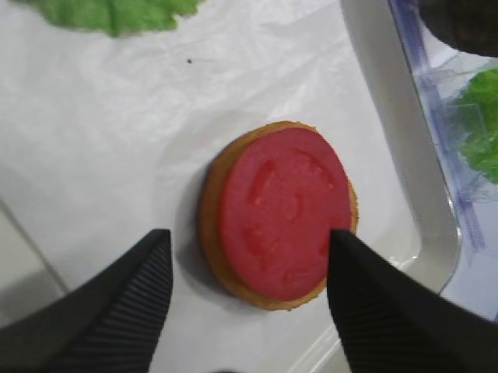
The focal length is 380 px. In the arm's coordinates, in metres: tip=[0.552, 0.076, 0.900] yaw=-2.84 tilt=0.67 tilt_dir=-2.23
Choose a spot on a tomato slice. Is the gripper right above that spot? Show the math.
Tomato slice: pixel (284, 210)
Going straight down, the gripper lands at: (172, 227)
Gap right in the picture ≈ 0.047 m
Gap up in the picture ≈ 0.007 m
Picture right, in the arm's axes = (cos(yaw), sin(yaw)) = (cos(-2.84), sin(-2.84)) = (-0.955, -0.297)
Picture up, in the arm's axes = (-sin(yaw), cos(yaw)) = (0.297, -0.955)
Move = gap right · picture right + gap up · picture up = 0.047 · (-0.955, -0.297) + 0.007 · (0.297, -0.955) = (-0.043, -0.021) m
Goal = tip + move = (0.552, 0.076) + (-0.043, -0.021) = (0.509, 0.055) m
Length of the move = √((-0.043)² + (-0.021)²) = 0.048 m
Lined up (within 0.02 m)? 0.048 ≥ 0.02, so no
